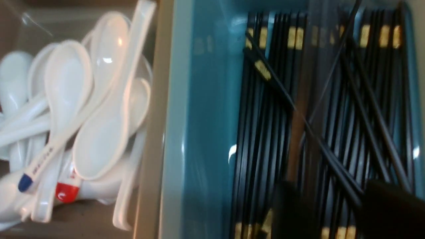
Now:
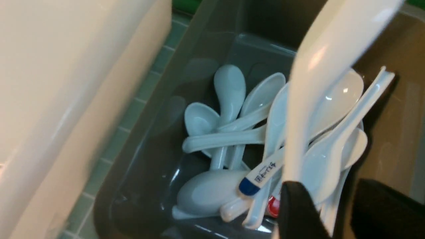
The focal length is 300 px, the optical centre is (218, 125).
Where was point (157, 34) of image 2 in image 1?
out of view
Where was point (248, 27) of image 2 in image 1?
[31, 0]
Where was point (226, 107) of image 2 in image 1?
[6, 103]
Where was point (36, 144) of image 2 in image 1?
out of view
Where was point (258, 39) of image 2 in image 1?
[49, 10]
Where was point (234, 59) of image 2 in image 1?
[28, 42]
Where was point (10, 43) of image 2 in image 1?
out of view
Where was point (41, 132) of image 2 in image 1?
out of view
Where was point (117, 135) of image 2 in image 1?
out of view
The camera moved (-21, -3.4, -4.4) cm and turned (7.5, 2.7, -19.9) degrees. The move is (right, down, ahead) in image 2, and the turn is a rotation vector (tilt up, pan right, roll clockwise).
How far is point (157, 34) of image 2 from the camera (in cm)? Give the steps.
Same point in image 1: out of view, so can't triangulate
Estimated depth ≈ 34.1 cm
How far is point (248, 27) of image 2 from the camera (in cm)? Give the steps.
Same point in image 1: (31, 0)
Lens distortion: small
Corrected for the turn = (31, 0) rotated by (-7.5, -2.7, 19.9) degrees = (69, -15)
Parallax in x = 69 - 248 = -179 px
Pixels from centre = 69 - 218 = -149 px
Depth = (focal length × move right - pixels from centre × move ahead) / parallax = (300 × (-21) - (-149) × (-4.4)) / (-179) = (-6300 - 655.6) / (-179) = -6955.6 / (-179) = 38.9 cm
